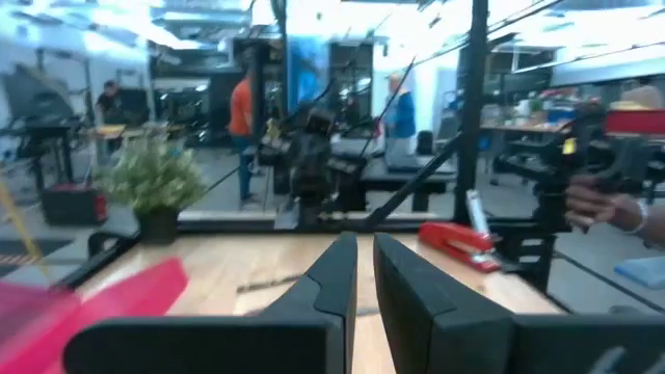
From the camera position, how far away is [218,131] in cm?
467.5

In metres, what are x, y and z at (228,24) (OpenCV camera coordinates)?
(-1.426, -2.205, 4.447)

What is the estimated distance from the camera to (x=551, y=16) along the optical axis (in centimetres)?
400.7

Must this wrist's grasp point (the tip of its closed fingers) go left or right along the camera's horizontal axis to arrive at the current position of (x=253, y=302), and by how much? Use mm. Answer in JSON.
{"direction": "left", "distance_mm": 129}

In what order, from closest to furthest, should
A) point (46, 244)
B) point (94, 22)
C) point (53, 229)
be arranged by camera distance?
point (46, 244), point (53, 229), point (94, 22)

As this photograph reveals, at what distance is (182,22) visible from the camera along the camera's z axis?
4.388 m

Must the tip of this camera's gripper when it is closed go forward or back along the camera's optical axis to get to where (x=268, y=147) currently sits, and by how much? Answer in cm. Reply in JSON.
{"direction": "forward", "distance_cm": 49.4}

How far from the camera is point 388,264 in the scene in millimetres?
86

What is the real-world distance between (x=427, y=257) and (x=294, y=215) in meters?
0.328

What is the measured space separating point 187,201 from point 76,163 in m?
3.947

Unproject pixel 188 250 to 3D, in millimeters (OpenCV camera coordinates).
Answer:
(-290, 120, 662)

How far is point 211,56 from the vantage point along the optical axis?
14.776 ft

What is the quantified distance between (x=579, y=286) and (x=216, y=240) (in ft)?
7.888

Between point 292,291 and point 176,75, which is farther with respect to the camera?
point 176,75

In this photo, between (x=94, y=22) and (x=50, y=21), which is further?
(x=94, y=22)

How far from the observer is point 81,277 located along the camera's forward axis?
1.713 feet

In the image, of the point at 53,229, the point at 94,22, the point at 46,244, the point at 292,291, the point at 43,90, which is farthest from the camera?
the point at 94,22

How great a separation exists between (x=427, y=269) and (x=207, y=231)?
745 millimetres

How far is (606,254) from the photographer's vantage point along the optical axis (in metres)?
2.674

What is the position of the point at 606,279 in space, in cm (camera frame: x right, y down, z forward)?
(182.6, 60.6, 224.1)

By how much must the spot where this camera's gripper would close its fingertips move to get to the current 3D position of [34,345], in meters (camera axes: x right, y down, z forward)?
(-0.323, 0.143, 0.238)

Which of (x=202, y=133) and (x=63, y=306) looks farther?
(x=202, y=133)

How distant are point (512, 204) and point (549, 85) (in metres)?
1.978

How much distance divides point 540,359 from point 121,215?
4115 millimetres

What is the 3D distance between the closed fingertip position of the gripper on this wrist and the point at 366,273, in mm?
491

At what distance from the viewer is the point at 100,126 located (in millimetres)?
3918

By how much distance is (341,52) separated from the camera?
3.685 meters
